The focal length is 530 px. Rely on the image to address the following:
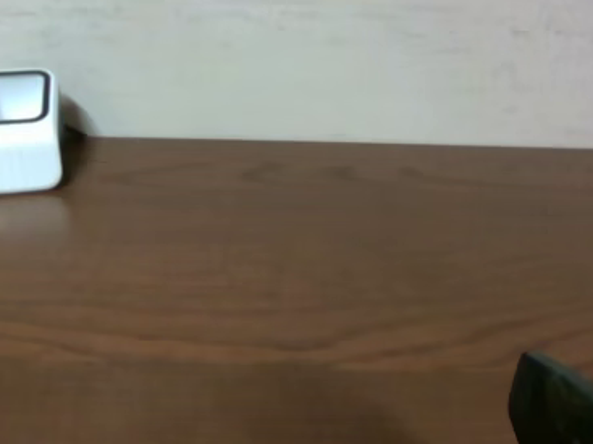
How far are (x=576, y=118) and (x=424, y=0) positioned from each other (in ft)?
0.748

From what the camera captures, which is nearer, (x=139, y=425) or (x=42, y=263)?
(x=139, y=425)

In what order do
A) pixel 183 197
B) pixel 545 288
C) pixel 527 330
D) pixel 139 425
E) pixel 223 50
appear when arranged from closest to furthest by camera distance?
pixel 139 425
pixel 527 330
pixel 545 288
pixel 183 197
pixel 223 50

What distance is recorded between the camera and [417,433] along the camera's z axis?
290 mm

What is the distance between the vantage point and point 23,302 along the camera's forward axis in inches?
13.70

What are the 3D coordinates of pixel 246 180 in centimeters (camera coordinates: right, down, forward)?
(-5.2, -4.2, 52.6)

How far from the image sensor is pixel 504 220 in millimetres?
492

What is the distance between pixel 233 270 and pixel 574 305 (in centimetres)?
24.5

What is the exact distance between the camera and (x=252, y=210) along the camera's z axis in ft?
1.556

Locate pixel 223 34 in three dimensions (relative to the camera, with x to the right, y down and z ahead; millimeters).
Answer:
(-78, -198, 547)

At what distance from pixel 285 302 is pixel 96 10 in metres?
0.376

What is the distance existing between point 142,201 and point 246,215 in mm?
99

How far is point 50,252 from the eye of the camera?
1.310 feet

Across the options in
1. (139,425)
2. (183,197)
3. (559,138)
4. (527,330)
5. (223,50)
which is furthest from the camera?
(559,138)

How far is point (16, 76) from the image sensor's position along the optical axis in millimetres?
497

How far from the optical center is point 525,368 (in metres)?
0.096

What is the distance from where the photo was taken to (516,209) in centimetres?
51.1

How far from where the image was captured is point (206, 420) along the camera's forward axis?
0.926 ft

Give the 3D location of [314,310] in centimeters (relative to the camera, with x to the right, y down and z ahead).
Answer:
(1.1, 6.1, 36.6)

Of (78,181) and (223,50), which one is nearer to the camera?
(78,181)

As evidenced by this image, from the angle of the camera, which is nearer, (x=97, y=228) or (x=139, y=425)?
(x=139, y=425)

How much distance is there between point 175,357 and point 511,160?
44.8 cm

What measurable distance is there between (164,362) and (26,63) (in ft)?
1.350
